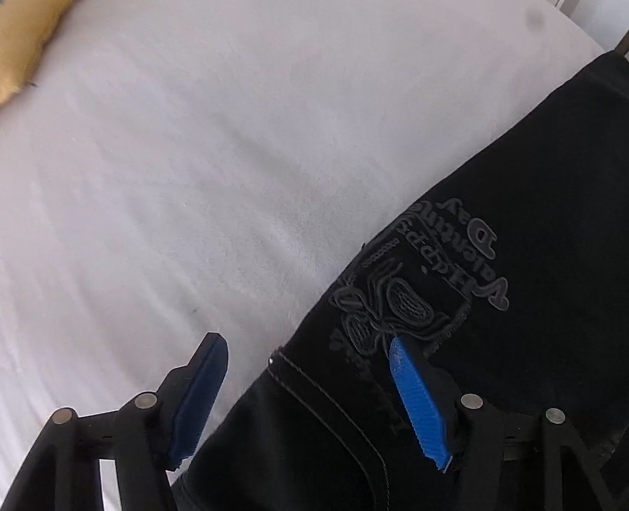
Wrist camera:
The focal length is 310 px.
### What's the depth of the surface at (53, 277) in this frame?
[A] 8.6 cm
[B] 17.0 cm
[B]

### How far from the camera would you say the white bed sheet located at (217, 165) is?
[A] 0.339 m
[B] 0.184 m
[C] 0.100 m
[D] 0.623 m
[B]

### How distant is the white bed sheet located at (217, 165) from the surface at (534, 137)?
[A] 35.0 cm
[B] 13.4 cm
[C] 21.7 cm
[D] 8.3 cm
[C]

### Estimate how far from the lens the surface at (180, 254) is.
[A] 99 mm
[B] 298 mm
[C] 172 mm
[C]

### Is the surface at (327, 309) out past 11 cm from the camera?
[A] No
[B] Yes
[B]

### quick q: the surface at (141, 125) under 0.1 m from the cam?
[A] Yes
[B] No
[B]

